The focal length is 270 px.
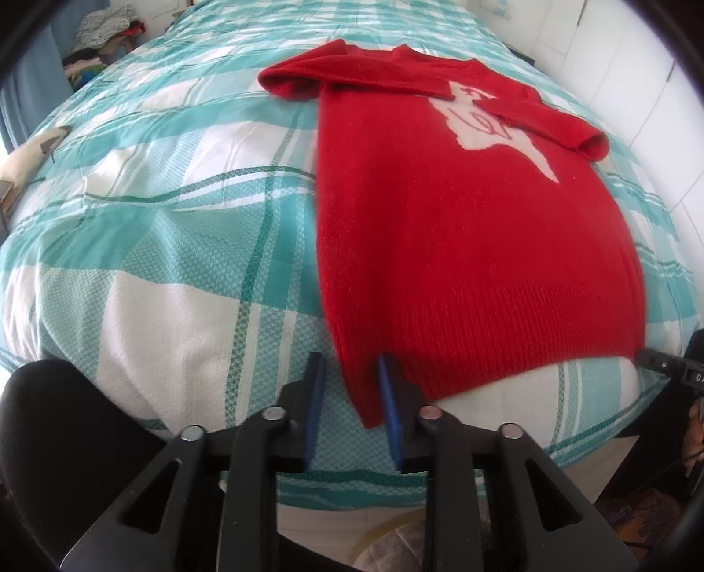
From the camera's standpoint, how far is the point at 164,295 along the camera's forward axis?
0.345 ft

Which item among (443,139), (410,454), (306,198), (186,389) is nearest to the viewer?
(410,454)

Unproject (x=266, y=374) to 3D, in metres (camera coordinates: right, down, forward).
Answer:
(-0.032, 0.032, 0.099)

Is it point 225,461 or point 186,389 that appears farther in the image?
point 186,389

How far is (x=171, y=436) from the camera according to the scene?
8.9cm

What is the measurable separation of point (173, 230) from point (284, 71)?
19.8 cm

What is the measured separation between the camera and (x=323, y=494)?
0.098m

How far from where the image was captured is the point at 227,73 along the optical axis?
25.4 cm

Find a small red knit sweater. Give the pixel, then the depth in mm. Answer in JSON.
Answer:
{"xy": [462, 229], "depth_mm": 142}

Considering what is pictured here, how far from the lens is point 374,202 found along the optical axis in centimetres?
14.2

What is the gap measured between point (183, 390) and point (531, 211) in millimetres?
228

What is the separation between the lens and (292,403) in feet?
0.263

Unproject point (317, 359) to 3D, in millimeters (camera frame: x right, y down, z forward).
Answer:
(-12, 26, 101)

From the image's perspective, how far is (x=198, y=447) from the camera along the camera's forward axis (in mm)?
57

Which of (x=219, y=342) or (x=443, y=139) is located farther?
(x=443, y=139)

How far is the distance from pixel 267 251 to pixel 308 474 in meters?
0.103

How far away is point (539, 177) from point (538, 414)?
18.8cm

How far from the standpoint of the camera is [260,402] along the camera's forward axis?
0.095 meters
